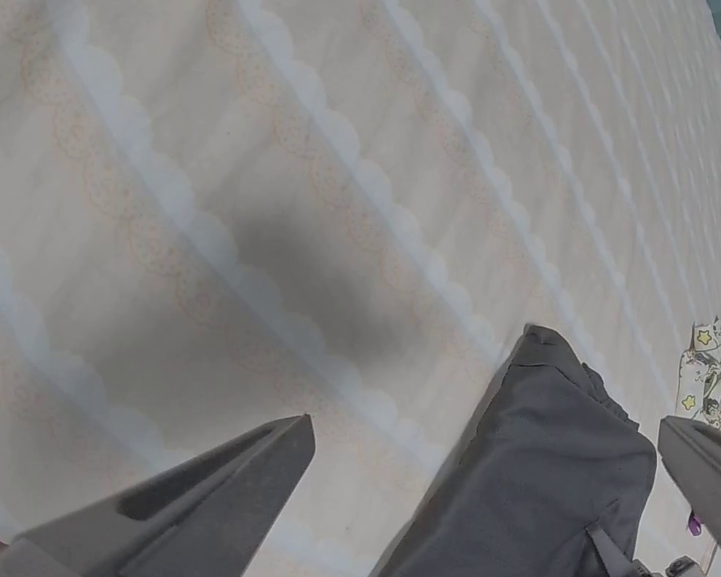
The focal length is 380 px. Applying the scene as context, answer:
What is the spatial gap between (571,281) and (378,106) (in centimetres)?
19.8

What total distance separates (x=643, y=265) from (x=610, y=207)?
0.098 m

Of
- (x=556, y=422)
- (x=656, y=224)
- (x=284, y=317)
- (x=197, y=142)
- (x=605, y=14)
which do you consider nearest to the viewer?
(x=197, y=142)

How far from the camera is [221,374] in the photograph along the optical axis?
6.31 inches

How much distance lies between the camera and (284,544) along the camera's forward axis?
0.569 feet

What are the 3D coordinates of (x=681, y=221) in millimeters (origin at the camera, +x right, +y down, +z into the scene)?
(429, -85, 383)

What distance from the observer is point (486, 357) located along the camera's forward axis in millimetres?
227

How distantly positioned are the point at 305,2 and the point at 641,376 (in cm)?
45.1

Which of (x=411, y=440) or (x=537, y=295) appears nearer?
(x=411, y=440)

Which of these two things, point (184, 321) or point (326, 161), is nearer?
point (184, 321)

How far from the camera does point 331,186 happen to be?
0.175m

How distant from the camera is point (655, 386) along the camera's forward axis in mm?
357

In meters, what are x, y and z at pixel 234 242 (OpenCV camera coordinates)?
(-0.052, -0.018, 0.159)

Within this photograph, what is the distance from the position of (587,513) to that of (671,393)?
0.864 ft

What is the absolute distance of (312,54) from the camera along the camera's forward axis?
16.3 cm

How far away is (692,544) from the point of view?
563mm

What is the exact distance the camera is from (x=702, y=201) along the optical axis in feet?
1.426

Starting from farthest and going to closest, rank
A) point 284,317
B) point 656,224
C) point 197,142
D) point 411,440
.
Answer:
point 656,224 → point 411,440 → point 284,317 → point 197,142

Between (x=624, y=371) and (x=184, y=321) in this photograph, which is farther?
(x=624, y=371)

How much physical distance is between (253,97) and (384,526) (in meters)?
0.224

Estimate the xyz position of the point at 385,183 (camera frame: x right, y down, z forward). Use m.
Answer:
(0.011, -0.052, 0.187)

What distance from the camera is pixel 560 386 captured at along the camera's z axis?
229 mm

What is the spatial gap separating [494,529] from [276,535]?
13.1 cm
